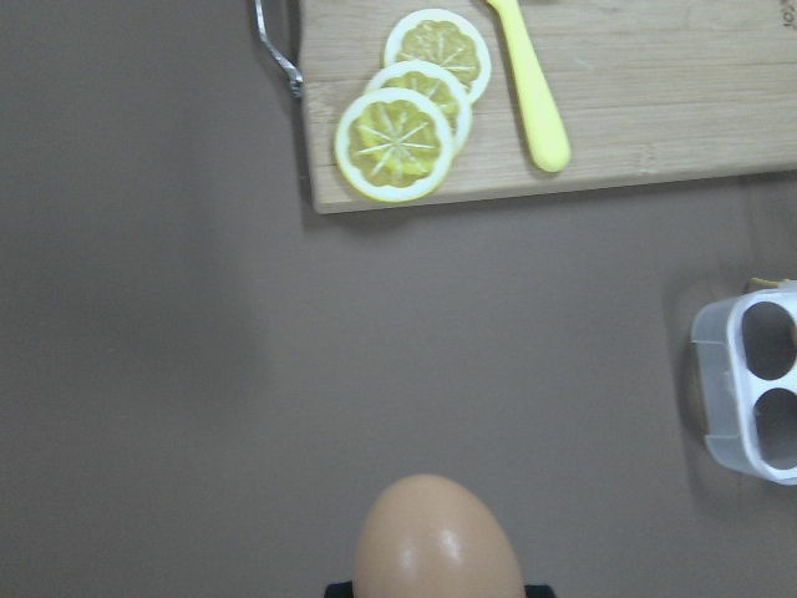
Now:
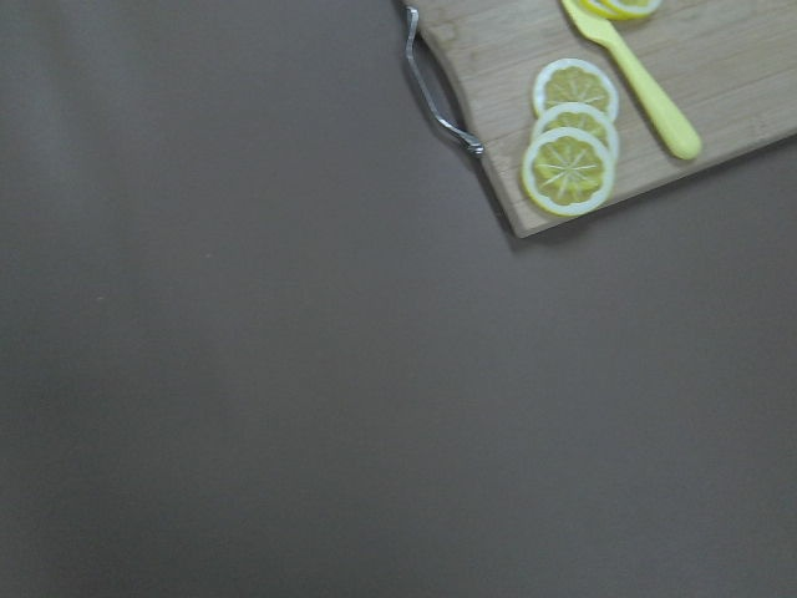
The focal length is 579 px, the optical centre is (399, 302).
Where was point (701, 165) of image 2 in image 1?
[564, 184]
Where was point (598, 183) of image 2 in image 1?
[427, 170]
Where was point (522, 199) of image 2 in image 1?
[328, 164]
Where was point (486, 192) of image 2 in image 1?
[299, 145]
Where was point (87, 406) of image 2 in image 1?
out of view
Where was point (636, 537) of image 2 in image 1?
out of view
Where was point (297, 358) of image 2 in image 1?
out of view
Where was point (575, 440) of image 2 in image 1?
[312, 474]
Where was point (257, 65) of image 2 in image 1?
out of view
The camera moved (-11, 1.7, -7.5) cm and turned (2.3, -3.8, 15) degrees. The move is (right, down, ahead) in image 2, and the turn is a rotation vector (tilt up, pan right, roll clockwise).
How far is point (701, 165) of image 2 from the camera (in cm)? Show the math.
Same point in image 1: (564, 184)
Lens distortion: small
With the camera's turn undone = (564, 184) rotated by (-2.3, 3.8, -15) degrees = (570, 162)
Disparity in x = 570 - 701 = -131 px
Pixels from centre = 570 - 399 = 171 px
Depth = (focal length * move right - pixels from centre * move ahead) / disparity = (579 * (-11) - 171 * (-7.5)) / (-131) = (-6369 - (-1282.5)) / (-131) = -5086.5 / (-131) = 38.8 cm
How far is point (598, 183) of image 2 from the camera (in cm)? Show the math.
Same point in image 1: (427, 170)
Lens distortion: small
With the camera's turn undone = (427, 170) rotated by (-2.3, 3.8, -15) degrees = (433, 186)
Disparity in x = 433 - 598 = -165 px
Pixels from centre = 433 - 399 = 34 px
Depth = (focal length * move right - pixels from centre * move ahead) / disparity = (579 * (-11) - 34 * (-7.5)) / (-165) = (-6369 - (-255)) / (-165) = -6114 / (-165) = 37.1 cm
